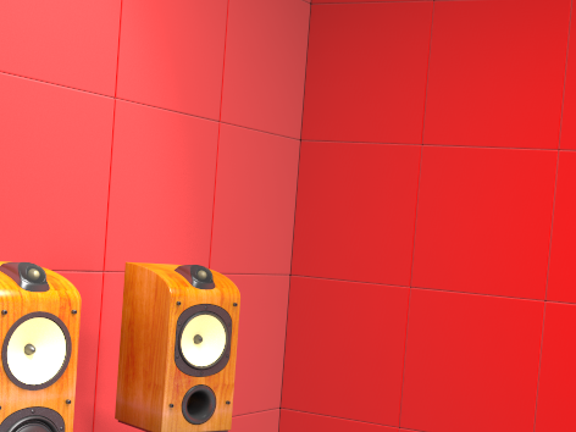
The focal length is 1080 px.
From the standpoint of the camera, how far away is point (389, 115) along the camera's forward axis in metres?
3.86

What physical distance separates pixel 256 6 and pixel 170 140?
65 centimetres

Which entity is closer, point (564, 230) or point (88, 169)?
point (88, 169)

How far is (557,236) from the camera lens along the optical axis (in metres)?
3.49

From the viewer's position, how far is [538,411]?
3.49 m

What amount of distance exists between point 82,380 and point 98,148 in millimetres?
661

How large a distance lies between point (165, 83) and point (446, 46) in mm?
999

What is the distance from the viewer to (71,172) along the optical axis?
3081 mm

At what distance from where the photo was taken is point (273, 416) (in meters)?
4.00

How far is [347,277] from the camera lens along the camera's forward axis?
391cm

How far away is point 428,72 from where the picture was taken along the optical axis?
3.78 meters

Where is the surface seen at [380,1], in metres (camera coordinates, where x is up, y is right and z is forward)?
(0.76, 0.33, 3.91)

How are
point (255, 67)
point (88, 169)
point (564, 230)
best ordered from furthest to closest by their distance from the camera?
point (255, 67)
point (564, 230)
point (88, 169)

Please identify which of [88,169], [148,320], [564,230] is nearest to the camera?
[148,320]

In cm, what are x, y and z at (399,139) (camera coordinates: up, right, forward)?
(27, 39, 383)

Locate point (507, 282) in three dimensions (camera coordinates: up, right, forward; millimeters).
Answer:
(-221, 734, 3579)

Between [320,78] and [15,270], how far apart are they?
196 cm

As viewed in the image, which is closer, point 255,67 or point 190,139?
point 190,139

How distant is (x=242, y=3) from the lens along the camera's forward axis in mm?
3704

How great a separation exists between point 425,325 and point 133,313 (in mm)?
1293

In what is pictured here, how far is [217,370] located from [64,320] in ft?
1.75

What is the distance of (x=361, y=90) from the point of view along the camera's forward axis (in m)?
3.92

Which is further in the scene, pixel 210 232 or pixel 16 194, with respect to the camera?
pixel 210 232
